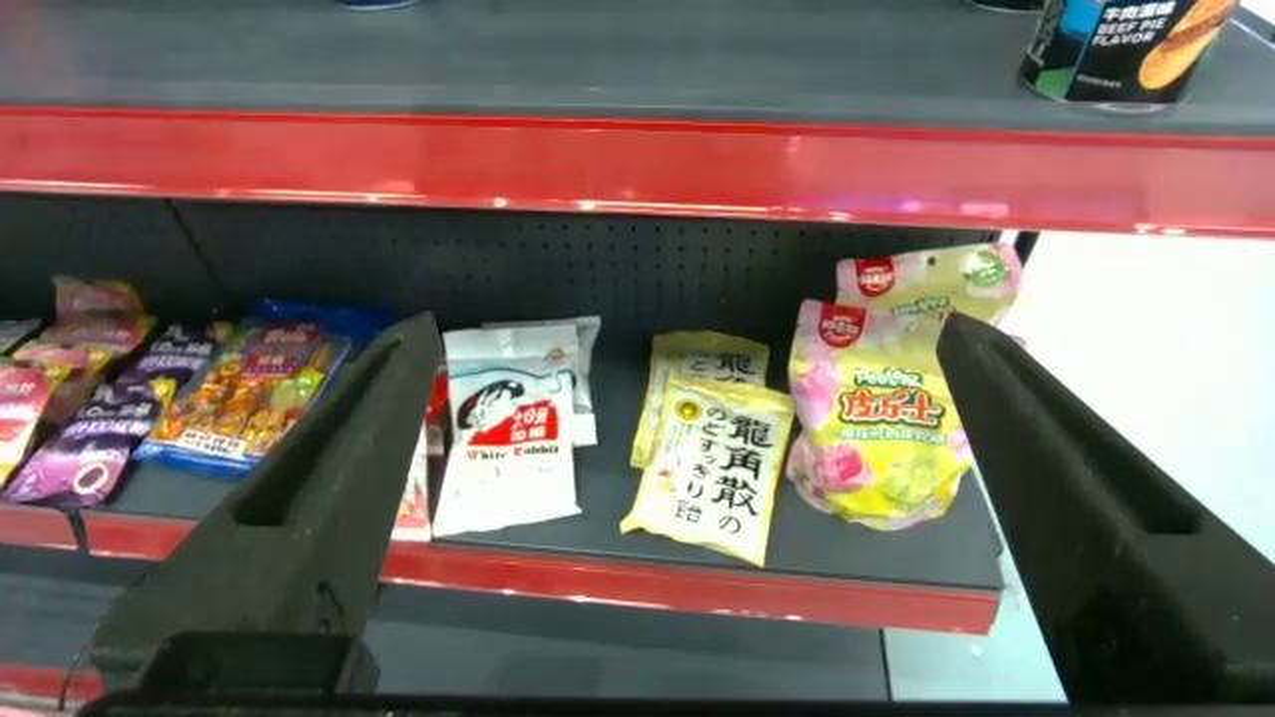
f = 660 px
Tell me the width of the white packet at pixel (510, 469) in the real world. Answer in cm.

About 11.6 cm

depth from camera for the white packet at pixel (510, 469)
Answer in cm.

About 62.6 cm

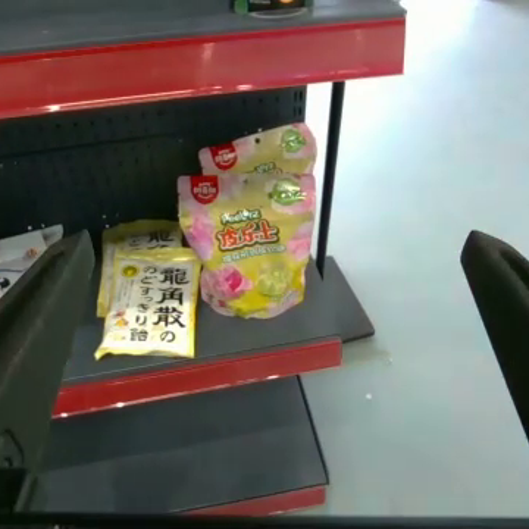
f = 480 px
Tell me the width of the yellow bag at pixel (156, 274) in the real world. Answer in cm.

About 12.0 cm

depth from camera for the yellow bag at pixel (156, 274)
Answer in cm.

About 72.0 cm

